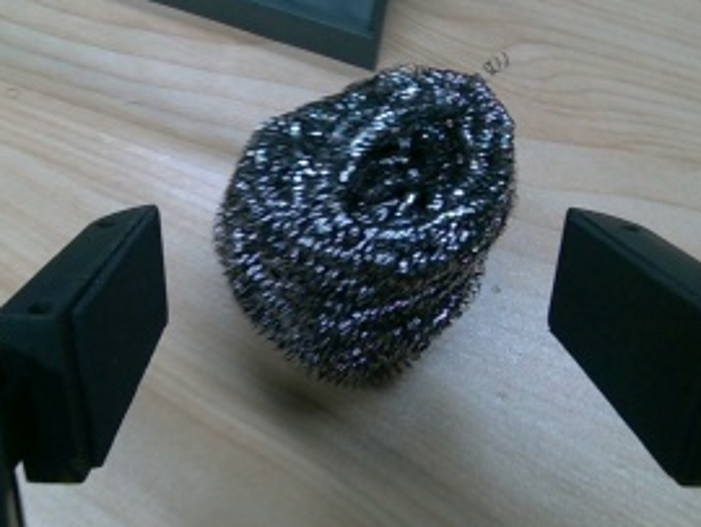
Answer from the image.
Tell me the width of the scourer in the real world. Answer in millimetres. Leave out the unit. 66
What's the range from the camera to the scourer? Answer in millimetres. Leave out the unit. 99
